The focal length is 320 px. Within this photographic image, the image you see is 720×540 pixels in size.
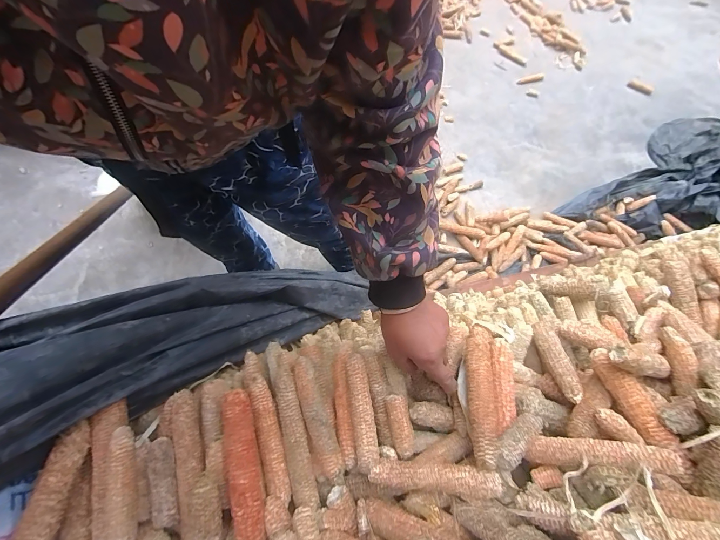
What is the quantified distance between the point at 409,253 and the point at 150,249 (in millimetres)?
1139

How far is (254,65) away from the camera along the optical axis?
0.225 metres

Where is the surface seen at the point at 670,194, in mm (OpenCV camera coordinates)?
(1285, -314, 1327)

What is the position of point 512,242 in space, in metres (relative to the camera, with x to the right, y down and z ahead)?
(0.586, -0.106, 1.229)

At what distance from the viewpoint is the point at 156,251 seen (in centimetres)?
114.4

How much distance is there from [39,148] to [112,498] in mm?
326

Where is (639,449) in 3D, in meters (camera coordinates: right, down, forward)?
(0.282, 0.181, 0.323)

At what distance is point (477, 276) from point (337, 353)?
838mm

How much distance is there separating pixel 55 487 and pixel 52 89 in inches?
14.20

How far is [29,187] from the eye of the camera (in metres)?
1.246

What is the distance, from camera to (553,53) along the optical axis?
184.7 cm

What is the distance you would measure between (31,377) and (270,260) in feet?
2.399

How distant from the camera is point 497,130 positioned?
1.594 metres

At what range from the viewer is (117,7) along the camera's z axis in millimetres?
134

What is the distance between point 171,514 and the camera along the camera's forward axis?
33.7 centimetres

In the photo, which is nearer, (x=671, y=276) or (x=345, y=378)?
(x=345, y=378)

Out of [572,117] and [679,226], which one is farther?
[572,117]

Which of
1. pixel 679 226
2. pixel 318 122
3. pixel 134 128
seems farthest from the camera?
pixel 679 226

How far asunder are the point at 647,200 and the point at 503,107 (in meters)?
0.790

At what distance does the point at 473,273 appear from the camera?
116.2 cm

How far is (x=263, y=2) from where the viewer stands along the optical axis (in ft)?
0.590

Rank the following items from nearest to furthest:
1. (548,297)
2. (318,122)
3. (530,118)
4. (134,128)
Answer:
(134,128), (318,122), (548,297), (530,118)

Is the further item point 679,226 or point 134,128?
point 679,226
